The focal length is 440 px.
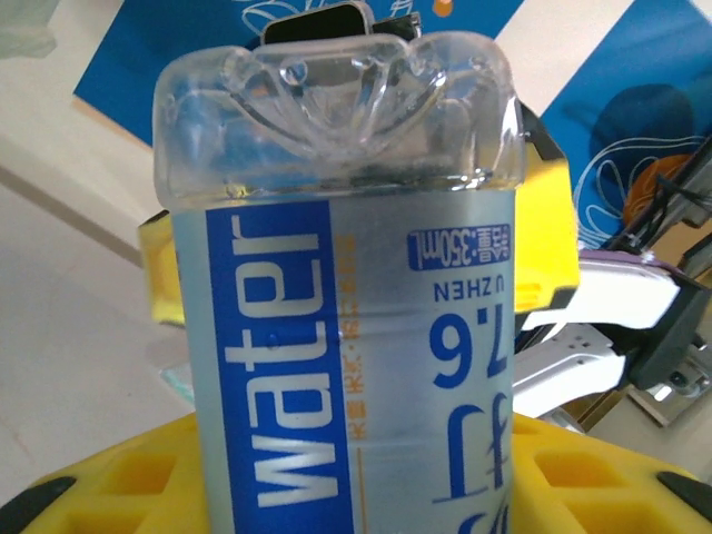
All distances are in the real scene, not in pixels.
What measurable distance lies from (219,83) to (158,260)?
0.08 meters

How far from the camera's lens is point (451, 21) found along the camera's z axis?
0.58 metres

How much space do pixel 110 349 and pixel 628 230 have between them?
721 millimetres

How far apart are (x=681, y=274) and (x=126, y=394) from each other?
524 mm

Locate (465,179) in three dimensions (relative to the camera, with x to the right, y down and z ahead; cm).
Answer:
(1.4, -1.1, 5.8)

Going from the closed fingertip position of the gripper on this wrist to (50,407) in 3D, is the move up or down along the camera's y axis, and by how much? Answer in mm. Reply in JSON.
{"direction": "down", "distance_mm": 75}

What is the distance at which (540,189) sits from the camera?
110 millimetres

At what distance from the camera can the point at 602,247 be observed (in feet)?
2.30

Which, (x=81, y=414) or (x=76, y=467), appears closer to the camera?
(x=76, y=467)

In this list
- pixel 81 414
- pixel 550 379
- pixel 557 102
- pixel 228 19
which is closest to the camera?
pixel 81 414

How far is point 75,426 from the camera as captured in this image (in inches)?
13.26

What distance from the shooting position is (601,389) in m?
0.42

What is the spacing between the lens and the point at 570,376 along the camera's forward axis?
0.40m

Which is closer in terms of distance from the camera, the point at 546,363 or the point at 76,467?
the point at 76,467

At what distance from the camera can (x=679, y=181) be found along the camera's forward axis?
0.65 meters

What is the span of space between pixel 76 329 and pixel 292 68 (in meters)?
0.46

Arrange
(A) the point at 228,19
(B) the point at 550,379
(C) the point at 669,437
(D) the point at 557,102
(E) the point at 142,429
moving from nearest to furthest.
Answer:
(E) the point at 142,429
(B) the point at 550,379
(A) the point at 228,19
(D) the point at 557,102
(C) the point at 669,437

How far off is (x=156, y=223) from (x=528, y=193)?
0.11m

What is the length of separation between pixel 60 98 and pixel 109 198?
14.2 centimetres

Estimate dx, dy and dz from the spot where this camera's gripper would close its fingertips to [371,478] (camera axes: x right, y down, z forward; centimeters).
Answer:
(0.0, -0.8, -3.8)

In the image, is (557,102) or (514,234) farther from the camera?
(557,102)

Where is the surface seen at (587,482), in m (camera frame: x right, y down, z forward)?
(0.035, 0.033, 0.065)

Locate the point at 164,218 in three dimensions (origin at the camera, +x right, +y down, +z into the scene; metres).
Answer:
(-0.065, -0.016, 0.148)

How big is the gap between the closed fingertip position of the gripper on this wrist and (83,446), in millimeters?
330

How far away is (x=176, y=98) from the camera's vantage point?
6.3cm

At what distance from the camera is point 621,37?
0.60 m

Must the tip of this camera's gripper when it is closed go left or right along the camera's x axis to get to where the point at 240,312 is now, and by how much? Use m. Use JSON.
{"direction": "left", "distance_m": 0.017}
